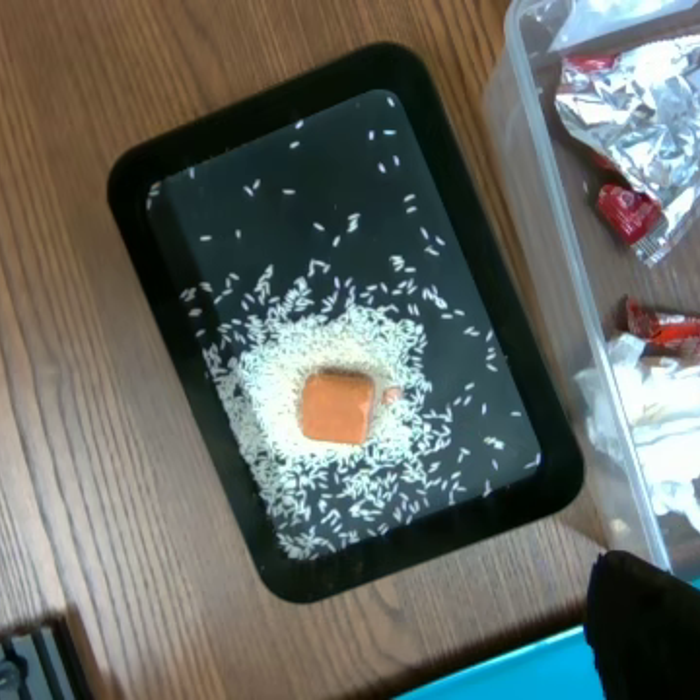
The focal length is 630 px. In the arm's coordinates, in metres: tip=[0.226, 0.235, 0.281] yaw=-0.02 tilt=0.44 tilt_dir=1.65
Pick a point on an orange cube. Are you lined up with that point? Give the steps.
Orange cube: at (337, 397)
Where the gripper would land: (308, 403)
Error right in the picture ≈ 0.016 m
Error up in the picture ≈ 0.003 m
Picture right, in the arm's axes = (cos(yaw), sin(yaw)) = (cos(-0.02), sin(-0.02)) = (1.000, -0.020)
Picture up, in the arm's axes = (-sin(yaw), cos(yaw)) = (0.020, 1.000)
Move = error right × picture right + error up × picture up = 0.016 × (1.000, -0.020) + 0.003 × (0.020, 1.000) = (0.016, 0.003) m
New position = tip + move = (0.226, 0.235) + (0.016, 0.003) = (0.242, 0.238) m
Distance to move = √(0.016² + 0.003²) = 0.016 m
Lined up (within 0.02 m)? 0.016 < 0.02, so yes
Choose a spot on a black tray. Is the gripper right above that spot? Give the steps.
Black tray: at (385, 67)
Where the gripper would land: (308, 403)
Error right in the picture ≈ 0.042 m
Error up in the picture ≈ 0.195 m
Picture right, in the arm's axes = (cos(yaw), sin(yaw)) = (cos(-0.02), sin(-0.02)) = (1.000, -0.020)
Picture up, in the arm's axes = (-sin(yaw), cos(yaw)) = (0.020, 1.000)
Move = error right × picture right + error up × picture up = 0.042 × (1.000, -0.020) + 0.195 × (0.020, 1.000) = (0.046, 0.194) m
New position = tip + move = (0.226, 0.235) + (0.046, 0.194) = (0.272, 0.429) m
Distance to move = √(0.046² + 0.194²) = 0.199 m
Lined up (within 0.02 m)? 0.199 ≥ 0.02, so no
